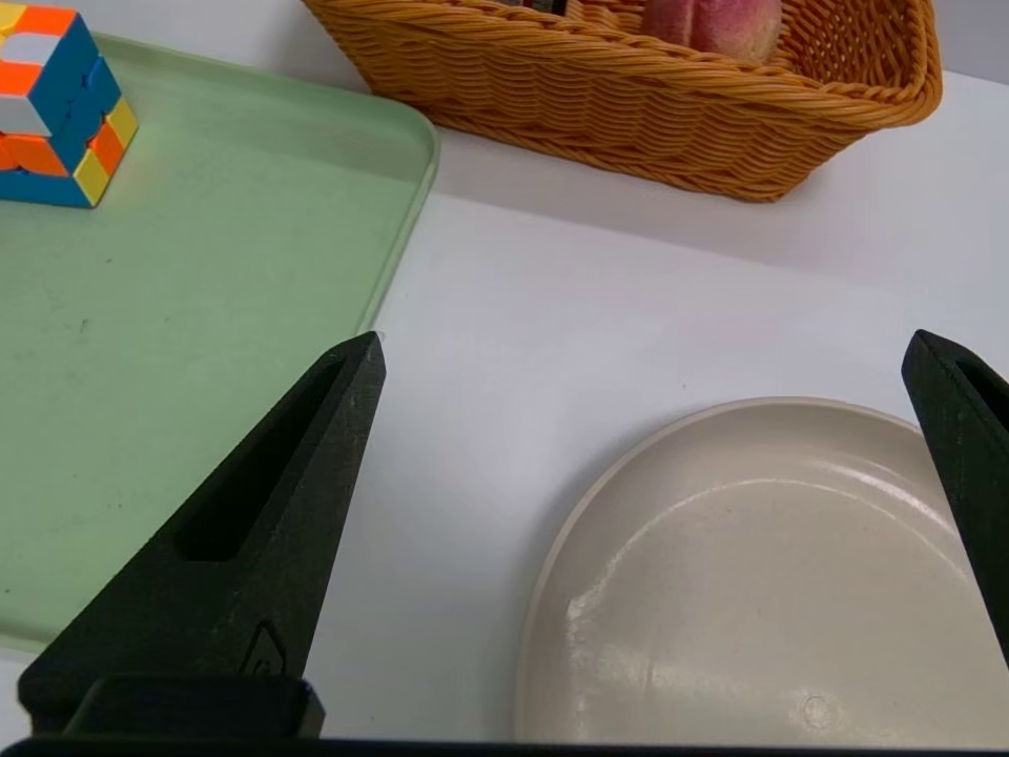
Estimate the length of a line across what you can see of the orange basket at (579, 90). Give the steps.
Physical size ≈ 25.2 cm
Edge pixels: (399, 100), (939, 100)
Size in pixels = 939 - 399 = 540 px
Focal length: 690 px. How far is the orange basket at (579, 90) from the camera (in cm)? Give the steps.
Depth = focal length · physical size / size in pixels = 690 · 25.2 / 540 = 32.2 cm
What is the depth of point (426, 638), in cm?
22.6
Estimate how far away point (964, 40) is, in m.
0.436
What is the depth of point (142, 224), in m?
0.297
